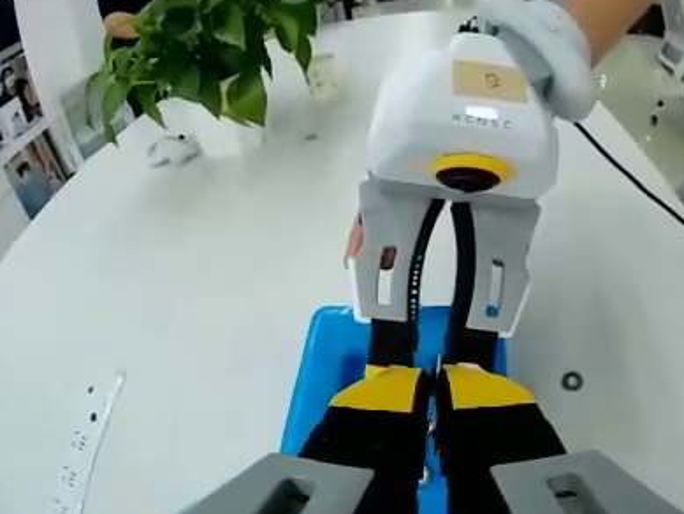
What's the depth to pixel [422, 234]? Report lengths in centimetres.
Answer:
17.2cm.
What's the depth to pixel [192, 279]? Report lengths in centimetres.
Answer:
39.0cm.
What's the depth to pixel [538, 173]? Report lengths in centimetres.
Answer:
11.7cm.
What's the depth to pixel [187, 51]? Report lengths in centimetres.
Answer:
40.1cm.
